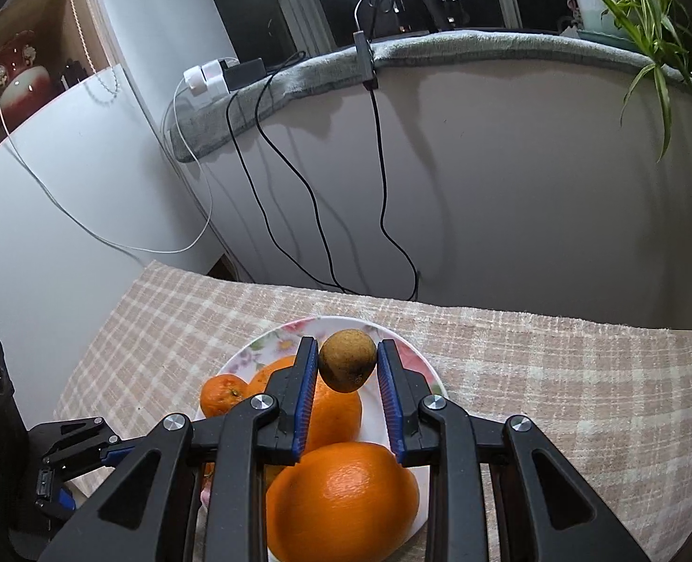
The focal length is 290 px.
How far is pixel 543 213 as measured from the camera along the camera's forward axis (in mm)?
286

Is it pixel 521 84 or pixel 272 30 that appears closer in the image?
pixel 521 84

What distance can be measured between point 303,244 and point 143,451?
486 millimetres

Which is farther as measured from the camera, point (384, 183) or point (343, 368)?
point (384, 183)

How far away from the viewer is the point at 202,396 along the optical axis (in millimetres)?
166

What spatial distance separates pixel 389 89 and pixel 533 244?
26.5cm

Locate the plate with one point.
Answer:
(417, 367)

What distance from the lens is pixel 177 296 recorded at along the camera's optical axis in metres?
0.355

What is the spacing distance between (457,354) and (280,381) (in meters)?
0.147

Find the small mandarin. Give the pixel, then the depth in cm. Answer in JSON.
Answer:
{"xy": [222, 394], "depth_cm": 16.3}

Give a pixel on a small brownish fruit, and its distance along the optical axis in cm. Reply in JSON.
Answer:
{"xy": [347, 360], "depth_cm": 11.2}

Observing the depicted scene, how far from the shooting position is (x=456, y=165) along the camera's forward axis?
11.71 inches

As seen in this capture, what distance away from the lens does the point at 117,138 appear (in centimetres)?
35.7

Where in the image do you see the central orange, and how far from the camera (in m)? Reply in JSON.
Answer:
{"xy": [333, 412], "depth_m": 0.139}

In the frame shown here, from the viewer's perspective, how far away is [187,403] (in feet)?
0.752

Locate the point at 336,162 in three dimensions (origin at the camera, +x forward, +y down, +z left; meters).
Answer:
(0.362, -0.158, 0.013)

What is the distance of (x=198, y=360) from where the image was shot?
26.3cm

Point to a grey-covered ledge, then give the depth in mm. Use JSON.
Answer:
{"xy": [483, 43], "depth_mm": 177}

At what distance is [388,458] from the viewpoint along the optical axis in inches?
4.03

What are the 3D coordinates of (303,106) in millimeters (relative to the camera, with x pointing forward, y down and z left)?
(309, -216, 52)

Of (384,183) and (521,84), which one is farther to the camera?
(384,183)

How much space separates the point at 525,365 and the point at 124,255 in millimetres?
602
